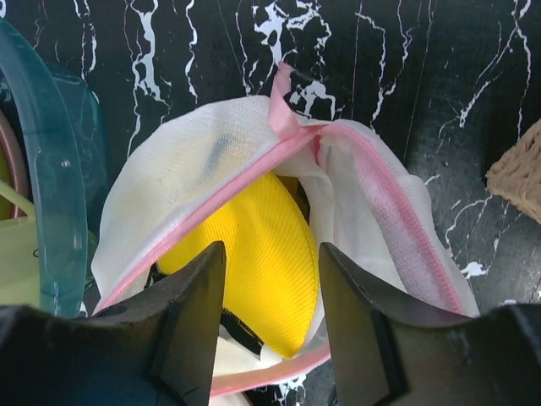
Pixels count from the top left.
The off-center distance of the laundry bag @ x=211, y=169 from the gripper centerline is 1.0 in left.
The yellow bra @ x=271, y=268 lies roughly 1.7 in from the fingertips.
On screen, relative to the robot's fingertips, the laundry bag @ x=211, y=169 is higher.
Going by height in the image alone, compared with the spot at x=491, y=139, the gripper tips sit lower.
